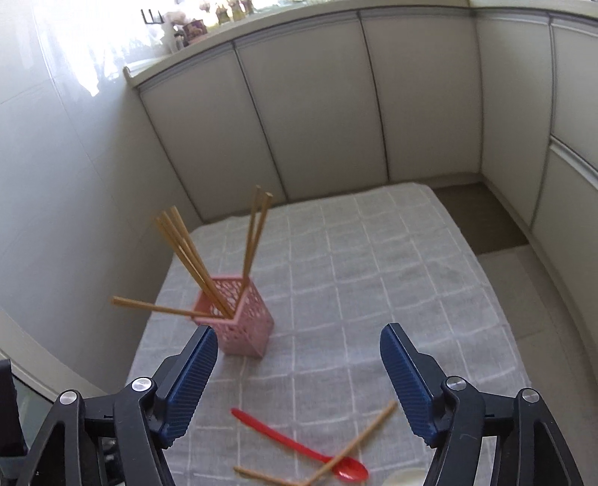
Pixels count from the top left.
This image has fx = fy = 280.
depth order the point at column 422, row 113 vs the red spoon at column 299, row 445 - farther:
The point at column 422, row 113
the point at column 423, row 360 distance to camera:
2.8 inches
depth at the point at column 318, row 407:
11.5 inches
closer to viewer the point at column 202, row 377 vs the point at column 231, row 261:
The point at column 202, row 377
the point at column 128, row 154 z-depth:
28.3 inches
